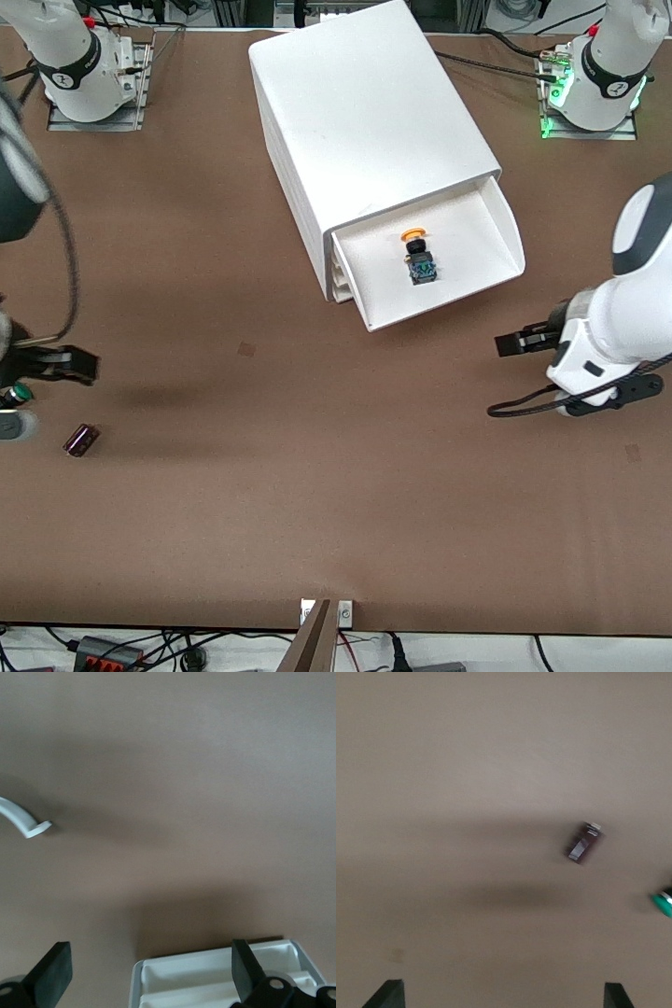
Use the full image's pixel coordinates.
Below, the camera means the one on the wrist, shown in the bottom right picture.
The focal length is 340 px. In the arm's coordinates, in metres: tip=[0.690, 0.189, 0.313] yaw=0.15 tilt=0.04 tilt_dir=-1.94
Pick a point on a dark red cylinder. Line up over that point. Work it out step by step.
Dark red cylinder: pixel (584, 841)
Spot straight below the gripper: (524, 874)
Error right in the picture ≈ 0.081 m
Error up in the picture ≈ 0.046 m
Picture right, in the arm's axes = (cos(yaw), sin(yaw)) = (cos(0.15), sin(0.15)) = (0.989, 0.149)
Picture up, in the arm's axes = (-sin(yaw), cos(yaw)) = (-0.149, 0.989)
Move = error right * picture right + error up * picture up = 0.081 * (0.989, 0.149) + 0.046 * (-0.149, 0.989) = (0.073, 0.058) m
Goal = tip + move = (0.690, 0.189) + (0.073, 0.058) = (0.763, 0.247) m
Length of the move = sqrt(0.073^2 + 0.058^2) = 0.093 m
Lined up to begin with (within 0.02 m)? 0.093 >= 0.02, so no
